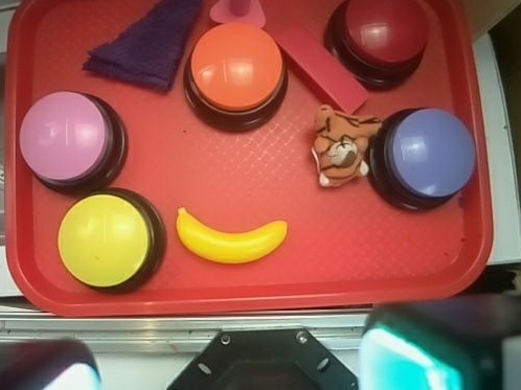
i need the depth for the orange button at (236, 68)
25.7 cm
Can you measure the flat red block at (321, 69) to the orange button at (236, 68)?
7.5 cm
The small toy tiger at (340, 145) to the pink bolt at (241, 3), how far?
14.3 cm
